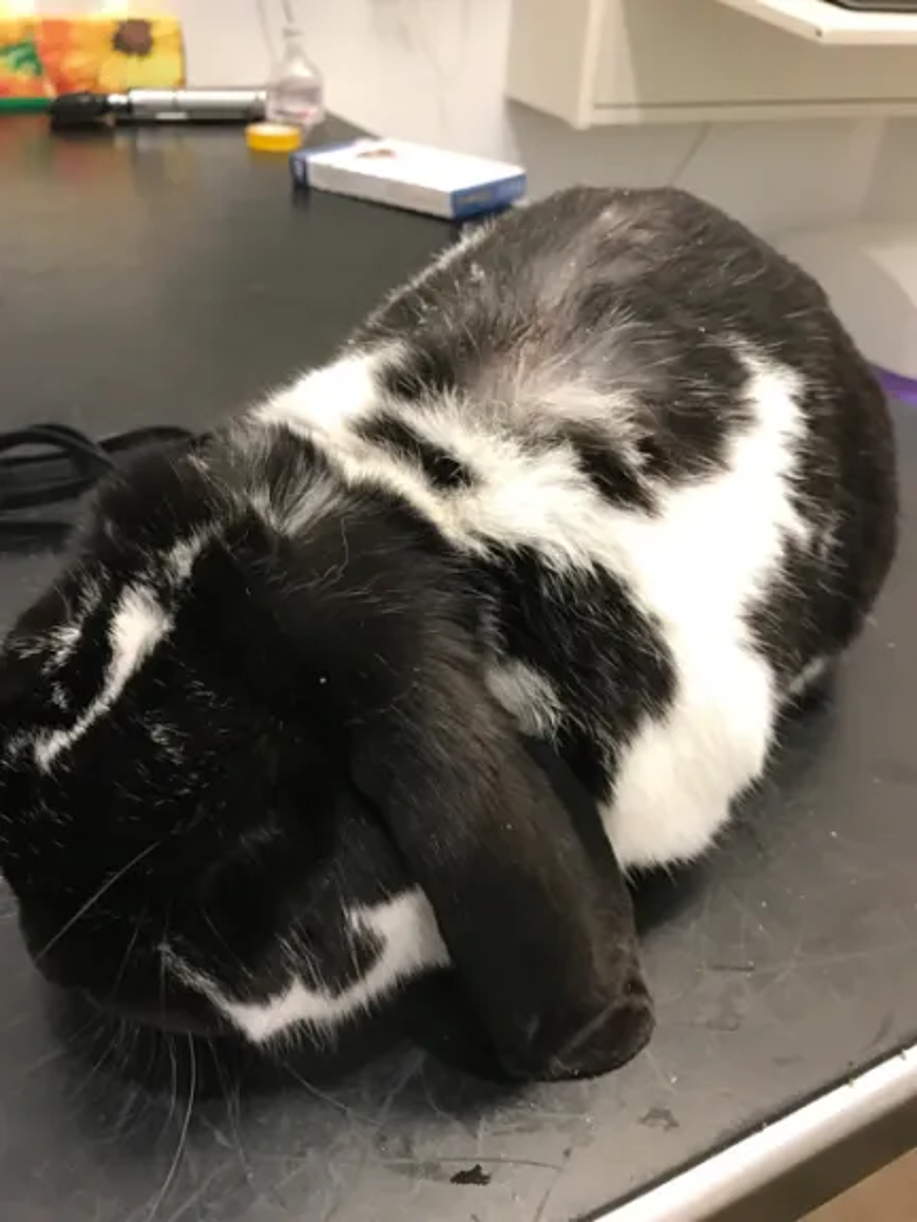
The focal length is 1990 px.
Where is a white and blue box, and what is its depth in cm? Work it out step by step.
Position in the image: (410, 177)
Opposite edges: (291, 162), (525, 191)
Apparent size = √((525 - 291)² + (191 - 162)²) = 236 px
Physical size ≈ 12.8 cm
Depth = focal length × physical size / apparent size = 1990 × 12.8 / 236 = 107.9 cm
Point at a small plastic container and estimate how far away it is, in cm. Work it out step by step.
Position in the image: (296, 88)
Opposite edges: (291, 26), (304, 136)
Apparent size = √((304 - 291)² + (136 - 26)²) = 111 px
Physical size ≈ 6.9 cm
Depth = focal length × physical size / apparent size = 1990 × 6.9 / 111 = 123.7 cm
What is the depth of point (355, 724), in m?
0.49
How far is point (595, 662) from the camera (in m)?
0.54
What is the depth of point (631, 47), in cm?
132.1
